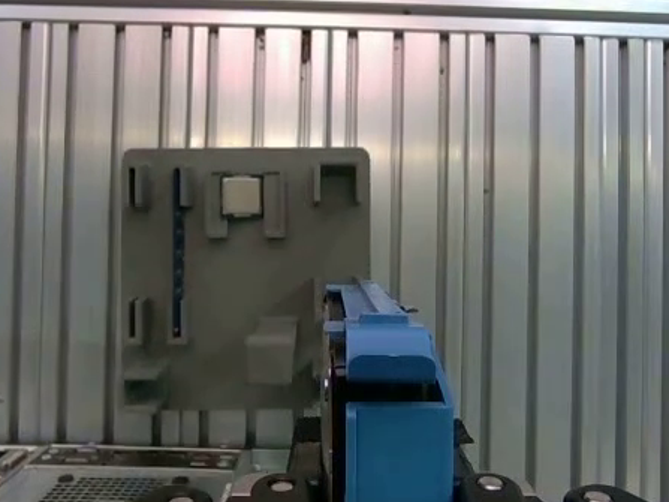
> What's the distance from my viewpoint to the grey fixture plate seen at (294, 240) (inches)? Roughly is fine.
Maybe 20 inches.
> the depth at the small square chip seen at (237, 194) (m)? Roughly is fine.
Depth: 0.49 metres.
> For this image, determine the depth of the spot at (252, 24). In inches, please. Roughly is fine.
About 20 inches from the camera.
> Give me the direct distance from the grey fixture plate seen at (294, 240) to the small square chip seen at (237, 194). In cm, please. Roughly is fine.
6 centimetres or so.
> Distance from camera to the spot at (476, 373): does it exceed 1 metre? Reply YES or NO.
NO.
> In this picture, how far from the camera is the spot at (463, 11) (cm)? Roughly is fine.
Looks like 51 centimetres.
